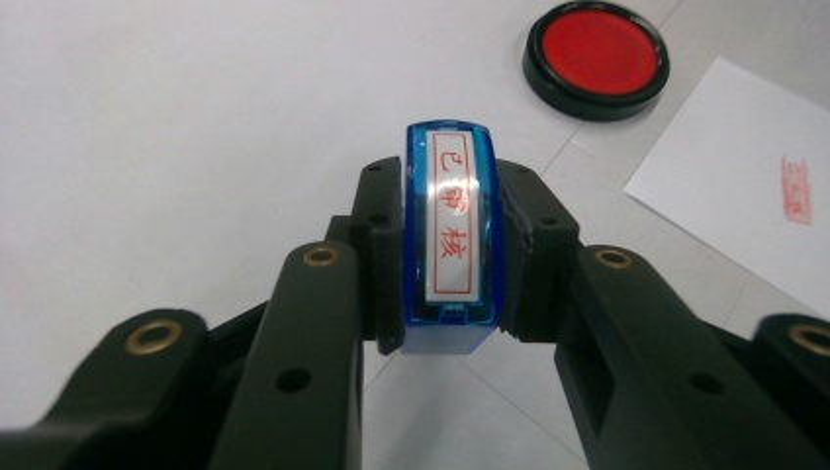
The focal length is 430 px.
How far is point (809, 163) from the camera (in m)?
0.194
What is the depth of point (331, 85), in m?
0.210
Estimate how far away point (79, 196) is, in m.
0.182
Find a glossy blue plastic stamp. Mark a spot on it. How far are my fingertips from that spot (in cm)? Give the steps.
Where the fingertips would meet: pixel (433, 216), depth ≈ 10.8 cm
Glossy blue plastic stamp: pixel (453, 255), depth ≈ 9.9 cm
Forward = object depth - fingertip depth = 9.9 - 10.8 = -0.9 cm
Right of the fingertips ≈ 0.4 cm
Down from the fingertips ≈ 0.9 cm
Straight-line distance = √(forward² + right² + down²) = √((-0.9)² + 0.4² + 0.9²) = 1.3 cm
